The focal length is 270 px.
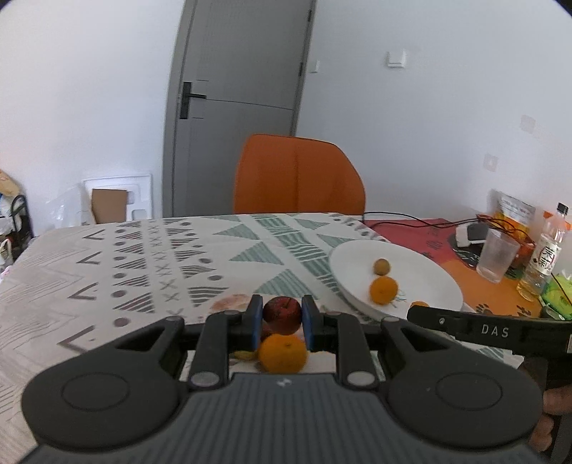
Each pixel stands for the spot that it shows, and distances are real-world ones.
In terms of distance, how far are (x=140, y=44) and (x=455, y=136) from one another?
168.6 cm

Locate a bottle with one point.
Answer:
[541,264]

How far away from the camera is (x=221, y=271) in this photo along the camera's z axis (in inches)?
13.85

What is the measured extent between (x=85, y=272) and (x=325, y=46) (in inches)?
68.56

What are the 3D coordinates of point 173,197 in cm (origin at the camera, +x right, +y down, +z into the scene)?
(-70.7, -26.2, 160.4)

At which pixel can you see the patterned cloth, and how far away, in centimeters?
(125, 256), 34.3 centimeters

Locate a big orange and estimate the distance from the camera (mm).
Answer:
[283, 354], 210 mm

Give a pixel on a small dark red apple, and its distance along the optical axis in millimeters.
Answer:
(282,313), 127 millimeters

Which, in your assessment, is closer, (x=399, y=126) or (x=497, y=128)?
(x=497, y=128)

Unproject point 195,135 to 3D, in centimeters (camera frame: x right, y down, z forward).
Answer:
(-54.4, -63.6, 149.5)

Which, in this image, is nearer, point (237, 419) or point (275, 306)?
point (237, 419)

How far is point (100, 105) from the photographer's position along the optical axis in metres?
1.14

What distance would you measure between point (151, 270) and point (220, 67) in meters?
1.52

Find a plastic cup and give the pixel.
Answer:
(498, 258)

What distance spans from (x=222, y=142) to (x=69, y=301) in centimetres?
152.7

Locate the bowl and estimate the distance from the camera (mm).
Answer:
[429,285], 366 mm

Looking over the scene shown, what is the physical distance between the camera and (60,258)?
30.1cm

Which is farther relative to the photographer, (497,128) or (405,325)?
(497,128)

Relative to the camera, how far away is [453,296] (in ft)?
1.04

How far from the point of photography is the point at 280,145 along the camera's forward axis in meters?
0.83

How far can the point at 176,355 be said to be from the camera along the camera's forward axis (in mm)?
79

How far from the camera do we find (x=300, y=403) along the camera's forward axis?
51mm

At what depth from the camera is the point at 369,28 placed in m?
1.01
